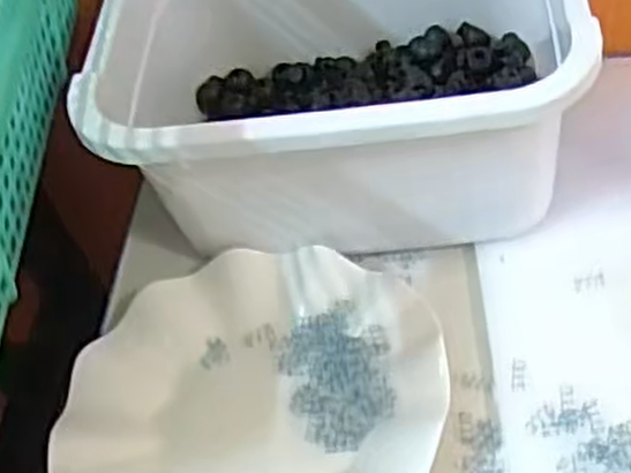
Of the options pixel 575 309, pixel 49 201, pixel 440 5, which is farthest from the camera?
pixel 49 201

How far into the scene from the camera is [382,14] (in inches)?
21.69

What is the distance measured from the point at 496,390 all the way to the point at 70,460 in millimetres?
205

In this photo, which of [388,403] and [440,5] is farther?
[440,5]

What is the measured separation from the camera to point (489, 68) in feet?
1.68

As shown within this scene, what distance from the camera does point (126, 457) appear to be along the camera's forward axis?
0.42m

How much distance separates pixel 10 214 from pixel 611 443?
11.06 inches

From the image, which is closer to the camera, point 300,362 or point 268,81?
point 300,362

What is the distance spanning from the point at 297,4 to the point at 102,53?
14.4cm

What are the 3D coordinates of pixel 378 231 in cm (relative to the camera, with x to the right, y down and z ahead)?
(3.5, -0.3, 47.1)

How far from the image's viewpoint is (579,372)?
16.28 inches

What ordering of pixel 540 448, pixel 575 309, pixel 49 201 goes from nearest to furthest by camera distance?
1. pixel 540 448
2. pixel 575 309
3. pixel 49 201

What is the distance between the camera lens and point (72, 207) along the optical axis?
691 millimetres

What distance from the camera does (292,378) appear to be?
44.4cm

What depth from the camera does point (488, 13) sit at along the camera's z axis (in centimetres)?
53.8

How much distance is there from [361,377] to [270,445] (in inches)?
2.17

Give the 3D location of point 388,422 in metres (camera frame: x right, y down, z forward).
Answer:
(0.035, 0.089, 0.412)

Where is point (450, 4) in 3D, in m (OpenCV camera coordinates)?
(0.084, -0.145, 0.541)

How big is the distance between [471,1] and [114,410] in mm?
317

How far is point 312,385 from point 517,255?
0.441ft

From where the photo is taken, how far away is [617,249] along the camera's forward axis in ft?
1.50

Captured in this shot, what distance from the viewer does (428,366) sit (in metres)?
0.42

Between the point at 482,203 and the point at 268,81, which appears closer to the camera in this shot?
the point at 482,203
